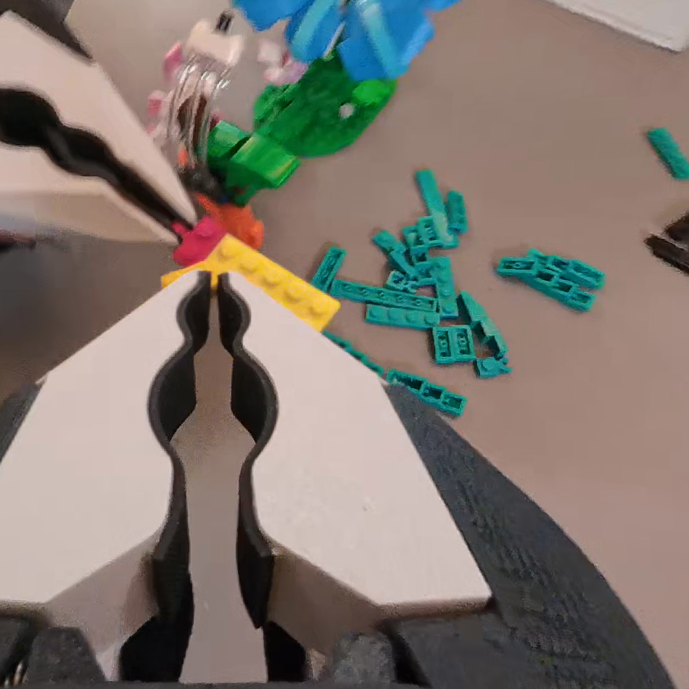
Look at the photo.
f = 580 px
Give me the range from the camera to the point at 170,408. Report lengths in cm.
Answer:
Approximately 9.7 centimetres.
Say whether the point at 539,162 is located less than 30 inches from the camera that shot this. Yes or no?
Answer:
Yes
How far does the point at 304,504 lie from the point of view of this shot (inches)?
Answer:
Depth: 3.0 inches.
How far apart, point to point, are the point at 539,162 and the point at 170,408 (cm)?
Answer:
Best guess: 28.2 centimetres.
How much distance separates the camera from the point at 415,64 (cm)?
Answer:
Somewhere near 35.7 centimetres.
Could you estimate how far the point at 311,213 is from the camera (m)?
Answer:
It's about 0.300 metres away.
